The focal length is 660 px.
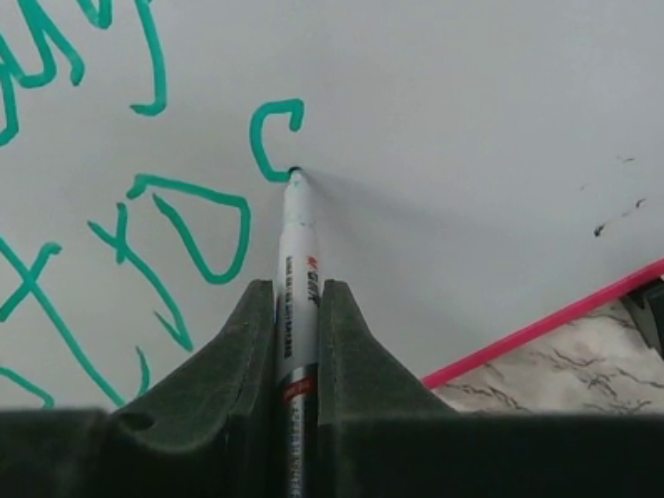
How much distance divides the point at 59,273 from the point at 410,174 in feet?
0.362

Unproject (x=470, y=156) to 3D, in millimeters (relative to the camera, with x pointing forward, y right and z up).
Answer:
(193, 41, 27)

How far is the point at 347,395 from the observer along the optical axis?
8.6 centimetres

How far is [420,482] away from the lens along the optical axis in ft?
0.109

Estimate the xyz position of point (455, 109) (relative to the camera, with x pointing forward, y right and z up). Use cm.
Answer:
(18.4, 3.5, 4.0)

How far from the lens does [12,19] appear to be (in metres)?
0.160

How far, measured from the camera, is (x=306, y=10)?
0.166 meters

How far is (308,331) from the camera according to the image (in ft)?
0.410

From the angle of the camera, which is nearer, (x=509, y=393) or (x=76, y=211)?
(x=76, y=211)

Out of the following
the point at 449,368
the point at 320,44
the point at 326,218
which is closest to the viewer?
the point at 320,44

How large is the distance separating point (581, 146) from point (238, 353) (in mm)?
136

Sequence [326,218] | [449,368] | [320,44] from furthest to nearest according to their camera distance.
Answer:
1. [449,368]
2. [326,218]
3. [320,44]

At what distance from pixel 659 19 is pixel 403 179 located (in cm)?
8.3

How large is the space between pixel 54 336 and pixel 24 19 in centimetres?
10.1

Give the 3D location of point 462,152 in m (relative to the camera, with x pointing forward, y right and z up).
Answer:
(0.192, 0.038, 0.028)

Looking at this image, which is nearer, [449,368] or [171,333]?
[171,333]

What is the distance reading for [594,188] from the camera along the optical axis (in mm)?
203

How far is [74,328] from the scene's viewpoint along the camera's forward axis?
0.211m

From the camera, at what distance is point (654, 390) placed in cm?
24.1

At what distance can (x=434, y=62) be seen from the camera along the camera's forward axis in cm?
17.7

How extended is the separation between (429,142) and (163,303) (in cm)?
9.7

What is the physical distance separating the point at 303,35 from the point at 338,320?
8.5 centimetres
